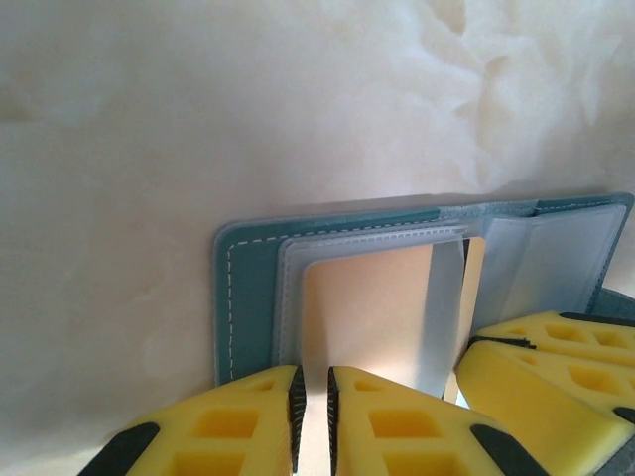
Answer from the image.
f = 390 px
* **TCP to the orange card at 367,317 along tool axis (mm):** 11
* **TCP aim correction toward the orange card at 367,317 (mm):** 13 to the right, 12 up
